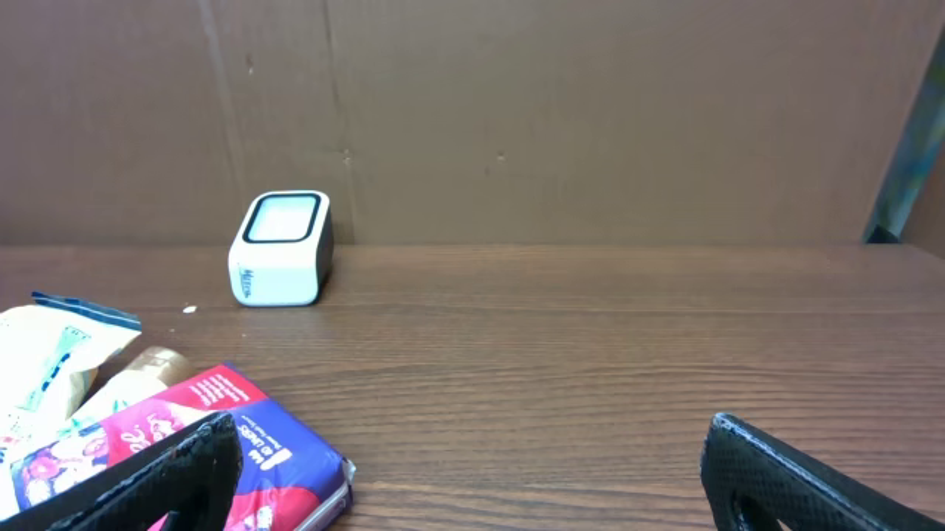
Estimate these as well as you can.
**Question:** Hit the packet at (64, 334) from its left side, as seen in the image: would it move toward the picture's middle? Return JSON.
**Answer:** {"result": "yes"}

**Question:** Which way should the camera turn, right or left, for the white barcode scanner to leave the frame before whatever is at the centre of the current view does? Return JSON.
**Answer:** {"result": "right"}

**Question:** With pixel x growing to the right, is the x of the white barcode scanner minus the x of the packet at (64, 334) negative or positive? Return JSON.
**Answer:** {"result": "positive"}

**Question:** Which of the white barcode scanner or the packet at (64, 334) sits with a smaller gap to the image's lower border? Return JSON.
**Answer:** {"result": "the packet"}

